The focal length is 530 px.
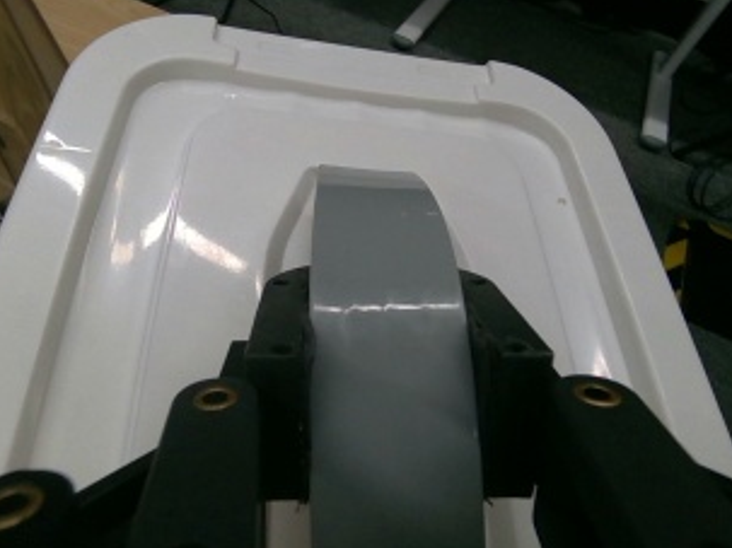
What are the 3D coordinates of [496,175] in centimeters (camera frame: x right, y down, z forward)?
(4.9, -3.7, 20.1)

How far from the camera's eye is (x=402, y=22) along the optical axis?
5.402ft

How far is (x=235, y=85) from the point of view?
190mm

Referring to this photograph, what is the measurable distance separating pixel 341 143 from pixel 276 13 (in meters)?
1.574

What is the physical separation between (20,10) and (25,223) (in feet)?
0.369

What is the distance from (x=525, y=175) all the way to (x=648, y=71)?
184.2 cm

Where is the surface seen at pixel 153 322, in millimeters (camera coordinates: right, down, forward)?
(-54, 12, 130)

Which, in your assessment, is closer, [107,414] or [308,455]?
[308,455]

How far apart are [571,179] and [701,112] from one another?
5.839ft

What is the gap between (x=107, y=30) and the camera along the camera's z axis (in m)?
0.383

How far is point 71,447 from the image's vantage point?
3.96 inches

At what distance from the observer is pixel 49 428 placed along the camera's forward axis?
0.101m

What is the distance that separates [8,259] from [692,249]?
4.826 feet

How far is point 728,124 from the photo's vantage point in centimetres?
163.5

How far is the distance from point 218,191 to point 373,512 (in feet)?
0.398

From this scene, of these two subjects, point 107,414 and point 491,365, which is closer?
point 491,365

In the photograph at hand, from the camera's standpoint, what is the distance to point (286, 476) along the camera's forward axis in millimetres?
75

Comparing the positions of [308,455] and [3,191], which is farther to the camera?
[3,191]

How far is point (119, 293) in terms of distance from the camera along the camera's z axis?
13.3 cm

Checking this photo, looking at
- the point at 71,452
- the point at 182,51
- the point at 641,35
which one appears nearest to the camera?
the point at 71,452

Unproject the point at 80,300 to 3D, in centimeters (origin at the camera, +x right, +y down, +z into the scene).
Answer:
(-7.2, 0.7, 12.8)

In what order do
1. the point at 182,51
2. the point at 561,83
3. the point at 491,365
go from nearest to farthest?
1. the point at 491,365
2. the point at 182,51
3. the point at 561,83

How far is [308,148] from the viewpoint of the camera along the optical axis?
18.3 cm
